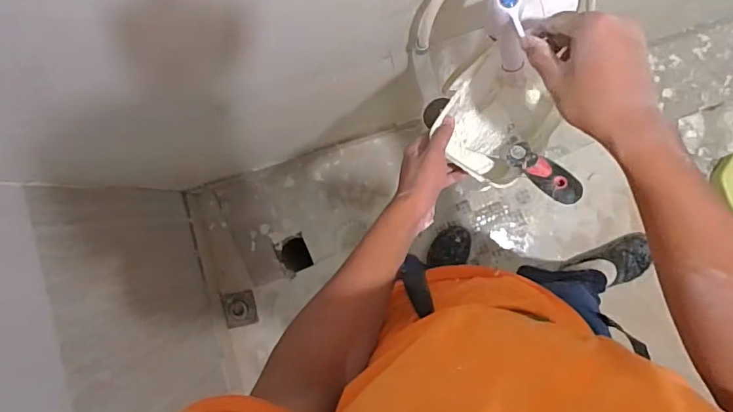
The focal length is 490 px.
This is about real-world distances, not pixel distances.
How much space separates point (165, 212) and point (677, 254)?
1.268 meters

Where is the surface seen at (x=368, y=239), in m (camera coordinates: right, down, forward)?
(0.003, 0.036, 0.533)

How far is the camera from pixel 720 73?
1.235 meters

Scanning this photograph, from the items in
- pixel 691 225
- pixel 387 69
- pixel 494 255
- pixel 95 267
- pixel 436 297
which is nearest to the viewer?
pixel 691 225

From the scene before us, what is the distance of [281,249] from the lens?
1467mm

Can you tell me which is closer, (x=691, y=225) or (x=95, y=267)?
(x=691, y=225)

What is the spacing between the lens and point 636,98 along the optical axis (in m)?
0.386

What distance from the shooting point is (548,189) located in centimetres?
51.7

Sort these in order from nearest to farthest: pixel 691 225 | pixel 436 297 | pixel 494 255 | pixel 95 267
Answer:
pixel 691 225, pixel 436 297, pixel 95 267, pixel 494 255

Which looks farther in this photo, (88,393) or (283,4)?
(88,393)

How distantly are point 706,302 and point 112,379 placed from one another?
0.969 metres

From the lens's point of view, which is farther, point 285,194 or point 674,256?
point 285,194

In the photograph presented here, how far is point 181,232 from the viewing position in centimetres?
139.1

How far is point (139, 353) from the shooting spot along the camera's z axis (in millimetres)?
1016

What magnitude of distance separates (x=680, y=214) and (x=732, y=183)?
41.98 inches

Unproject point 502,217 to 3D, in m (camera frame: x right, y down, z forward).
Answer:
(0.394, 0.033, 1.412)

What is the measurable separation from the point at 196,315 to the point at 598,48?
1.300 m

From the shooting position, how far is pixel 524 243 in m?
1.397

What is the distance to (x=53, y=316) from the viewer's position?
0.866m

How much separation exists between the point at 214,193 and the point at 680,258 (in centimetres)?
127.4

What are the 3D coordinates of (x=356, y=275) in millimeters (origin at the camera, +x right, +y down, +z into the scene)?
(-10, 73, 515)

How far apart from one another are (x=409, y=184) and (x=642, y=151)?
9.69 inches

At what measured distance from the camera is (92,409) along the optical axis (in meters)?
0.905
